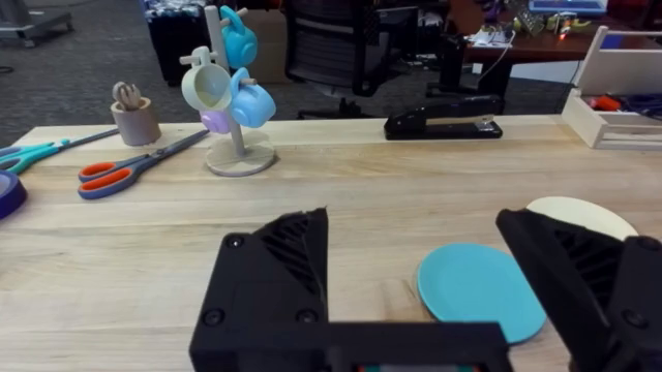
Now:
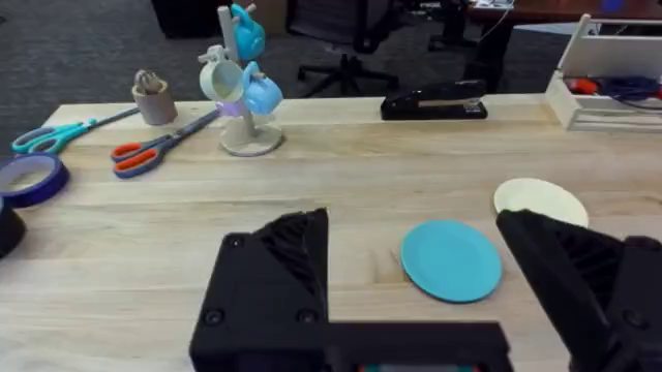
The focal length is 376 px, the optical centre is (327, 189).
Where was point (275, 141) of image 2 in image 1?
[267, 160]
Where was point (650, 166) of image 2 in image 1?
out of view
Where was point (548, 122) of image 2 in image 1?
[570, 141]
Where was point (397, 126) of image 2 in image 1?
[404, 146]
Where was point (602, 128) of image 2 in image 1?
[632, 146]
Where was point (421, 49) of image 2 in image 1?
[419, 95]
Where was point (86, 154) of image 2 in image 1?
[51, 175]
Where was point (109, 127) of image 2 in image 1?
[83, 148]
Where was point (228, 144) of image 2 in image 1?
[213, 163]
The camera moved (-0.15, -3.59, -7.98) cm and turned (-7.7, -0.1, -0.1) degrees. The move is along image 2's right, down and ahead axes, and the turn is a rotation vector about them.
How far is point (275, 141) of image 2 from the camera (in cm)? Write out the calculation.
Same point in image 1: (267, 160)
Lens distortion: small
Corrected for the turn = (267, 160) rotated by (7.7, 0.1, 0.1) degrees = (267, 108)
Disparity in y = 108 - 141 = -33 px
Pixels from centre = 108 - 189 = -81 px
Depth = (focal length * move down - pixels from centre * move ahead) / disparity = (376 * (-3.59) - (-81) * (-7.98)) / (-33) = (-1349.84 - 646.38) / (-33) = -1996.22 / (-33) = 60.5 cm
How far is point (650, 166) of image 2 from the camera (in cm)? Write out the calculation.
Same point in image 1: out of view, so can't triangulate
Depth: about 56.4 cm
